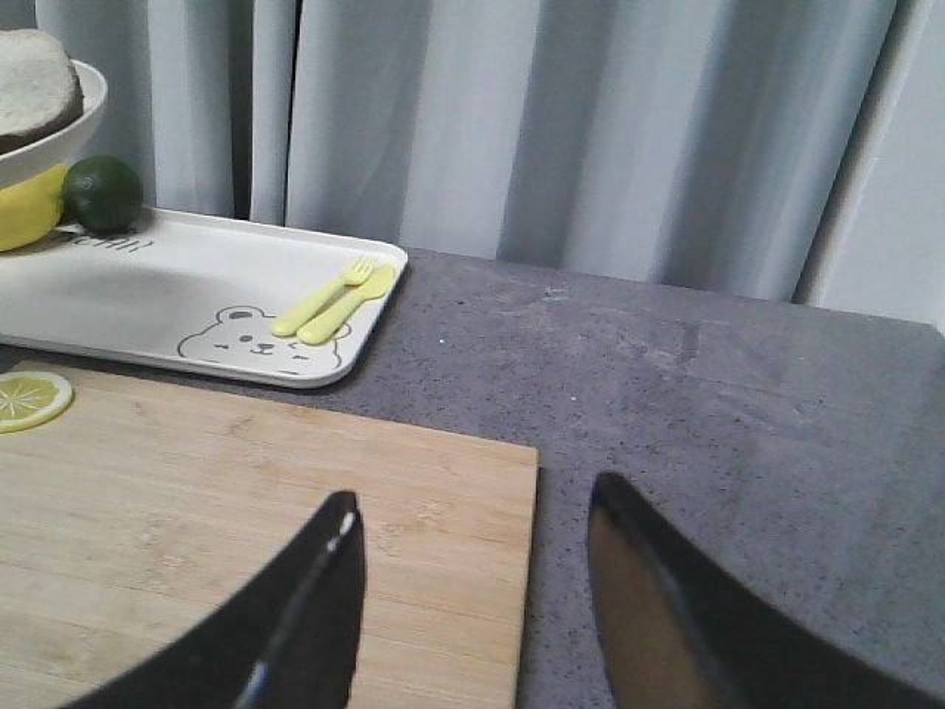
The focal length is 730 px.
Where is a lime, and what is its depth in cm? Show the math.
Position in the image: (104, 192)
Opposite edges: (102, 155), (102, 232)
Apparent size = 232 - 155 = 77 px
True size ≈ 6.8 cm
Depth = focal length · true size / apparent size = 730 · 6.8 / 77 = 64.5 cm
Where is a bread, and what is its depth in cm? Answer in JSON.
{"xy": [40, 92], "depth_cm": 40.1}
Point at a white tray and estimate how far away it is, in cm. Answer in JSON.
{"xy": [185, 294], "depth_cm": 58.5}
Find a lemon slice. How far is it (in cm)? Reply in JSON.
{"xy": [34, 398], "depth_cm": 41.5}
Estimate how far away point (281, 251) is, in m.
0.683
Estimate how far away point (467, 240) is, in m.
0.767
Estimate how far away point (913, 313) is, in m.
0.707
